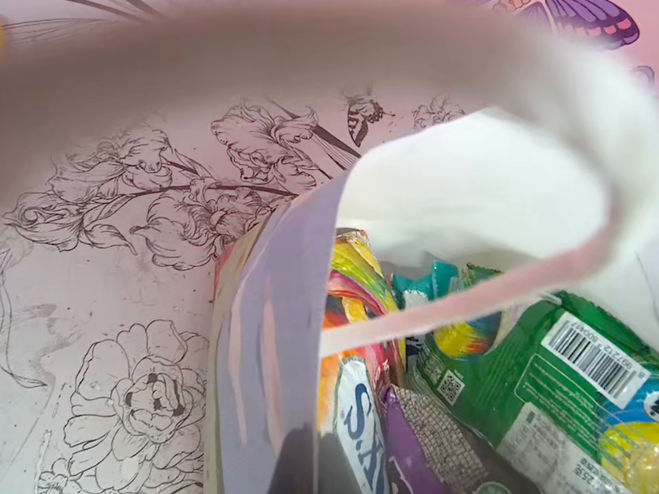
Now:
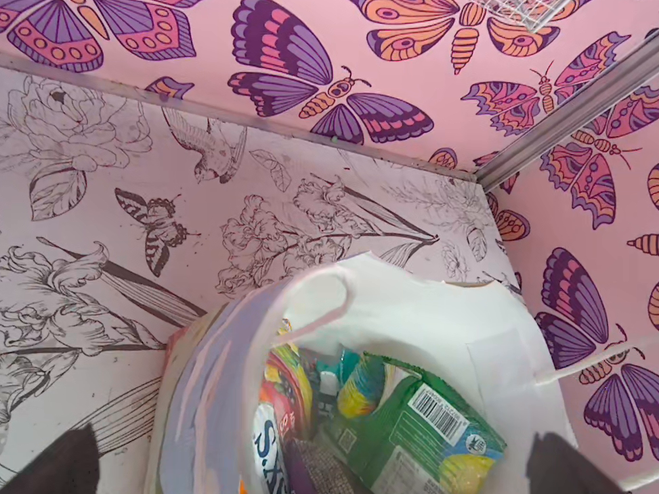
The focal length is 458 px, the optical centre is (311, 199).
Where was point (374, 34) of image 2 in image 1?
out of view
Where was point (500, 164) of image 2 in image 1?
out of view
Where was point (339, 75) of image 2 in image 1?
out of view
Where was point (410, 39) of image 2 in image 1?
out of view
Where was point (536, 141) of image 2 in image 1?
out of view
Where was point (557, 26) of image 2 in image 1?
out of view
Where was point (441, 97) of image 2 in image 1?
out of view
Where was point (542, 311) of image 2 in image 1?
out of view
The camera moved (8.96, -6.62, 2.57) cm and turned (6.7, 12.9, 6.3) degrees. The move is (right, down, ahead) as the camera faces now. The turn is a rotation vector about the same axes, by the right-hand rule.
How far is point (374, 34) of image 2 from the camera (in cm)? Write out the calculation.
Same point in image 1: out of view, so can't triangulate
Estimated depth ≈ 57.6 cm
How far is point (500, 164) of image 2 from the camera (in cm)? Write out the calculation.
Same point in image 1: out of view, so can't triangulate
Estimated depth ≈ 85.7 cm
